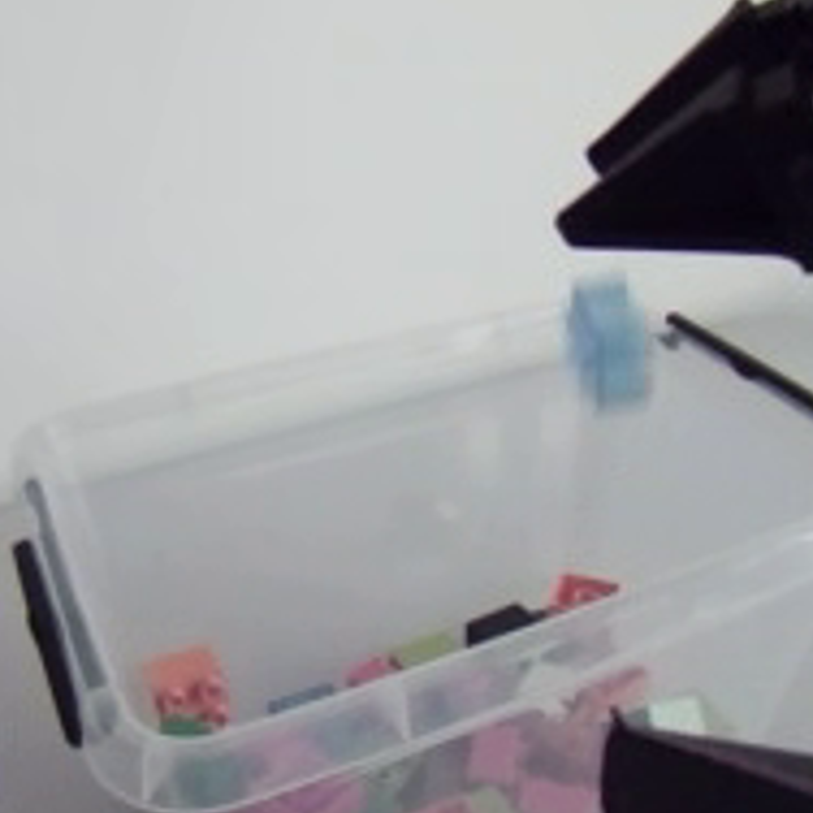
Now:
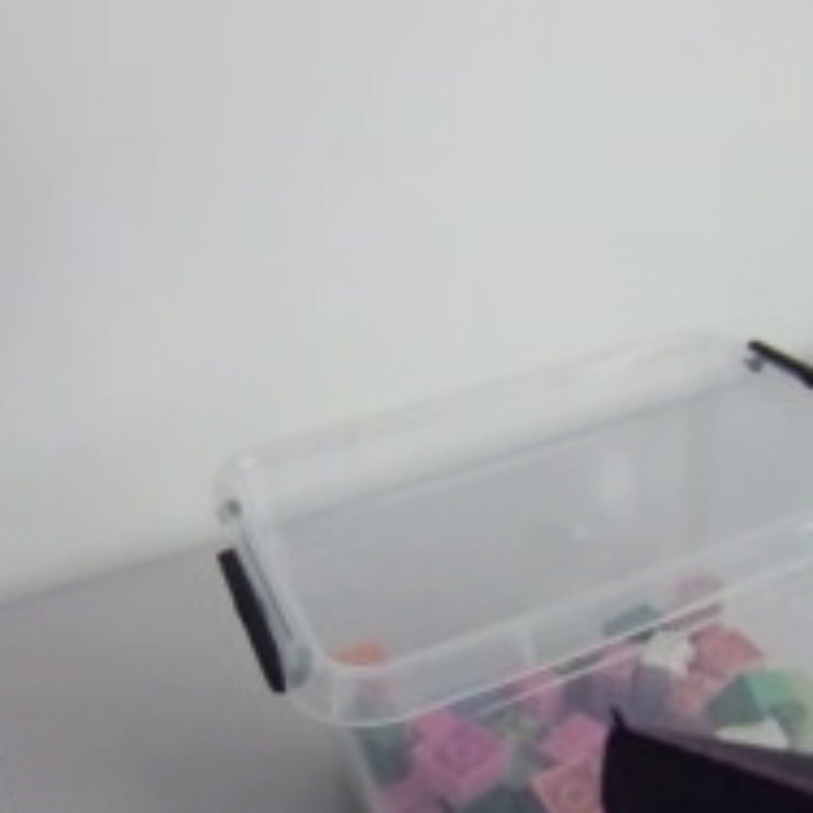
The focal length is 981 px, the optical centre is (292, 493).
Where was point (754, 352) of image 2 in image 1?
[671, 326]
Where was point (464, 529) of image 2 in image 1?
[317, 513]
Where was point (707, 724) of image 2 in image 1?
[603, 769]
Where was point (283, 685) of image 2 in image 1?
[80, 738]
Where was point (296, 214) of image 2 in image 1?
[142, 132]
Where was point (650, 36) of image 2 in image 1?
out of view
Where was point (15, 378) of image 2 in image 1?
out of view
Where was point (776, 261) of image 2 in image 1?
hidden
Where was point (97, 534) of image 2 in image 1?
out of view
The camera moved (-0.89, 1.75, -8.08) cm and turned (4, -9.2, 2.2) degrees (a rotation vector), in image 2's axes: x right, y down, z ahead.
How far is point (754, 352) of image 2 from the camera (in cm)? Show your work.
Same point in image 1: (671, 326)
Lens distortion: too large to triangulate
Depth ≈ 45.6 cm
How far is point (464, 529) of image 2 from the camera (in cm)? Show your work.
Same point in image 1: (317, 513)
Lens distortion: small
Corrected for the turn = (317, 513) rotated by (-4, 9.2, -2.2) degrees = (479, 579)
Shift in y = 579 − 529 = 50 px
Pixels from centre = 579 − 493 = 86 px
Depth = (focal length × move down − pixels from centre × move ahead) ÷ shift = (981 × 1.75 − 86 × (-8.08)) ÷ 50 = (1716.75 − (-694.88)) ÷ 50 = 2411.63 ÷ 50 = 48.2 cm
